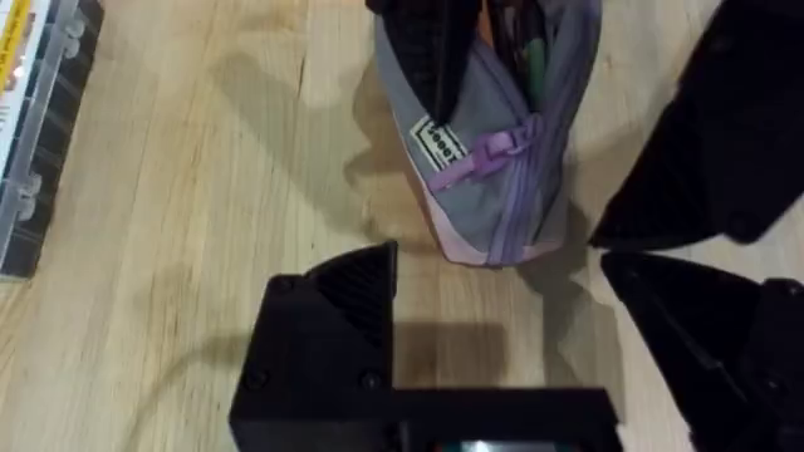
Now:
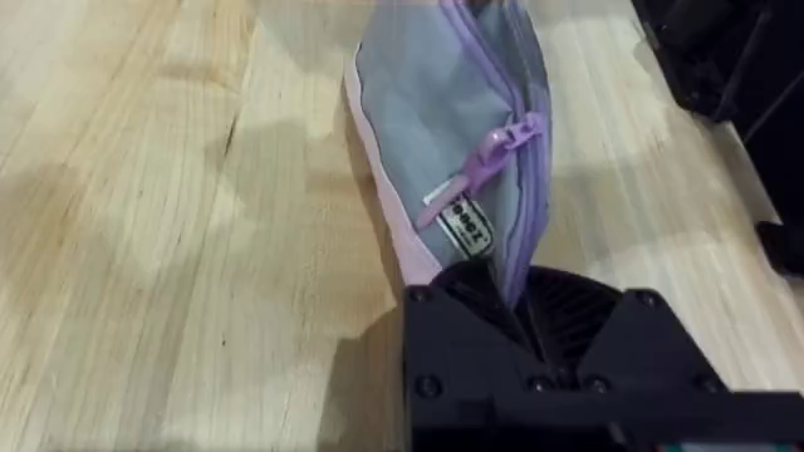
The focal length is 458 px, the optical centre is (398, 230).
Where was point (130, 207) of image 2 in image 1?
[235, 148]
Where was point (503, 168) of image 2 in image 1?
moved
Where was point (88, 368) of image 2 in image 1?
[226, 267]
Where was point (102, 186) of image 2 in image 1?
[213, 134]
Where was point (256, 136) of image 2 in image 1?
[322, 72]
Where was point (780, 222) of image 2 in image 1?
out of view
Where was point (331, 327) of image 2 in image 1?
[394, 229]
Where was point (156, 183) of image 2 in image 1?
[250, 126]
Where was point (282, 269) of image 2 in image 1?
[352, 185]
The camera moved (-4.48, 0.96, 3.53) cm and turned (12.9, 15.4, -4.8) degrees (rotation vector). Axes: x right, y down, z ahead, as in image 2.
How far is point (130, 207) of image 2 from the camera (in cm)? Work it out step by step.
Match in image 1: (235, 148)
Lens distortion: small
With the camera's turn undone = (235, 148) rotated by (-12.9, -15.4, 4.8) degrees = (87, 228)
Shift in x = 87 - 130 = -43 px
Pixels from centre = 87 - 398 = -311 px
Depth = (focal length * move right - pixels from centre * move ahead) / shift = (458 * (-4.48) - (-311) * 3.53) / (-43) = (-2051.84 - (-1097.83)) / (-43) = -954.01 / (-43) = 22.2 cm
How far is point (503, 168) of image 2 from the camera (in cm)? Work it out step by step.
Match in image 1: it moved, so can't triangulate
Depth by eye: about 18.8 cm
